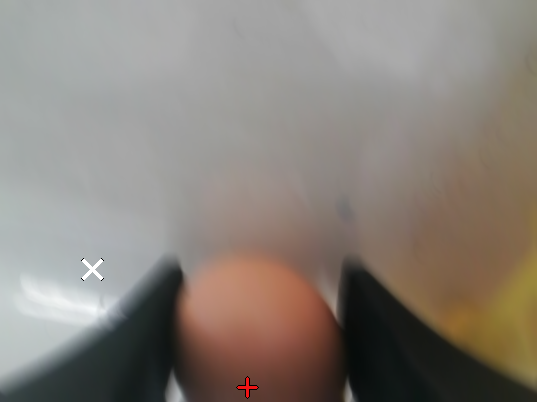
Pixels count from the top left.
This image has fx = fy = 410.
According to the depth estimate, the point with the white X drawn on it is twelve centimetres from the camera.
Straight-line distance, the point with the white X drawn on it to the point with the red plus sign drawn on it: six centimetres.
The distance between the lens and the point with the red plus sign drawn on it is nine centimetres.
